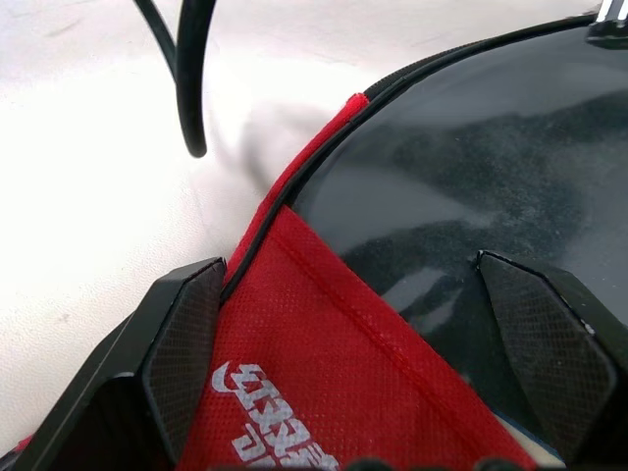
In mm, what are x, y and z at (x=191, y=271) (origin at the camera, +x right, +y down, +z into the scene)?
(-26, 8, 87)

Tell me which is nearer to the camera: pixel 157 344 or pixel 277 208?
pixel 157 344

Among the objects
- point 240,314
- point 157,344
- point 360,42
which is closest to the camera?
point 157,344

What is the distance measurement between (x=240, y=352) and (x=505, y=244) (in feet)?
0.253

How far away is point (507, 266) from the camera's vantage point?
89 mm

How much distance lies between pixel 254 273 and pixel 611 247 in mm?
96

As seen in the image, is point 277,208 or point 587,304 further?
point 277,208

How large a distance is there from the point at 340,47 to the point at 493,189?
105mm

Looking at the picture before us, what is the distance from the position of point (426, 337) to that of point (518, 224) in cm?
4.4

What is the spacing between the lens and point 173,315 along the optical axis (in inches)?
2.75

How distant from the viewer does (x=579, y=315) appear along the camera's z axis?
0.221 feet

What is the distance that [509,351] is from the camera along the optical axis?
86 millimetres

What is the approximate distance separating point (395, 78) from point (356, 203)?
48 millimetres

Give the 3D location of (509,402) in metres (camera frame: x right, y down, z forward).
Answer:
(0.047, 0.039, 0.089)

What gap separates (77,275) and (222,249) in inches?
1.70

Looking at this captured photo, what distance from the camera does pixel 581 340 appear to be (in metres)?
0.065

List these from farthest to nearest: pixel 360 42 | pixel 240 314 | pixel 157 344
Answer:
pixel 360 42 → pixel 240 314 → pixel 157 344

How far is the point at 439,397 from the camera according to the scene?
84 millimetres

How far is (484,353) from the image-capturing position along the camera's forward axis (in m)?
0.095

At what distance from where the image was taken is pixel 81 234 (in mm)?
123

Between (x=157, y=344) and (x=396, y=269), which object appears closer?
(x=157, y=344)

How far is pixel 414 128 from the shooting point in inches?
4.77

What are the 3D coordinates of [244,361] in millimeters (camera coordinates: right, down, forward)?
(-15, 29, 89)
